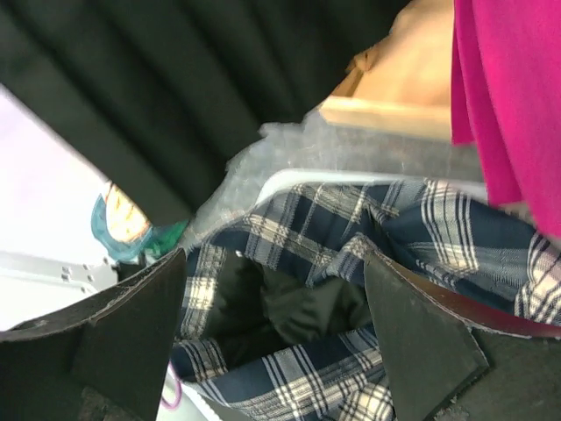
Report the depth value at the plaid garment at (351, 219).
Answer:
38.5 cm.
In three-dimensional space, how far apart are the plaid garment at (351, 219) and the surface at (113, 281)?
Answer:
33.3 cm.
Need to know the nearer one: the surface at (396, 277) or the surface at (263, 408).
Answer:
The surface at (396, 277).
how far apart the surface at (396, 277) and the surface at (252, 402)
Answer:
22.0 cm.
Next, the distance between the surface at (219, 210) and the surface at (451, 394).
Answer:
58.6 cm.
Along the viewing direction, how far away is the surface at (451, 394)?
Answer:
7.3 cm.
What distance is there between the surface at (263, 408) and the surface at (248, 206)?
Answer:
36.8 cm.
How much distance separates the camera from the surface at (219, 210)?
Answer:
63.9 cm.
